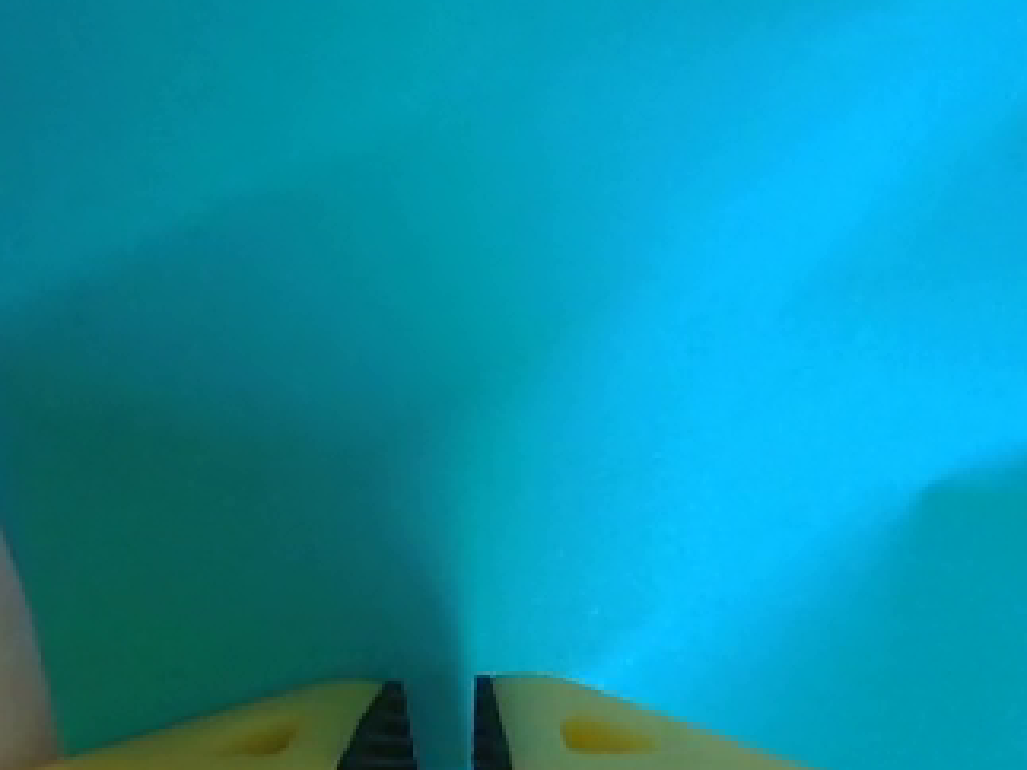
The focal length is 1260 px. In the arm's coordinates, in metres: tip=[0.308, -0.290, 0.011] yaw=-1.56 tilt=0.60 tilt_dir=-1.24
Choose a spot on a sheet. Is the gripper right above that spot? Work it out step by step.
Sheet: pixel (494, 141)
Spot straight below the gripper: (422, 731)
Gap right in the image ≈ 0.004 m
Gap up in the image ≈ 0.045 m
Image right, in the arm's axes = (cos(yaw), sin(yaw)) = (cos(-1.56), sin(-1.56)) = (0.011, -1.000)
Image up, in the arm's axes = (-sin(yaw), cos(yaw)) = (1.000, 0.011)
Move = gap right × image right + gap up × image up = 0.004 × (0.011, -1.000) + 0.045 × (1.000, 0.011) = (0.045, -0.004) m
New position = tip + move = (0.308, -0.290) + (0.045, -0.004) = (0.353, -0.294) m
Distance to move = √(0.045² + (-0.004)²) = 0.045 m
Lined up (within 0.02 m)? 0.045 ≥ 0.02, so no
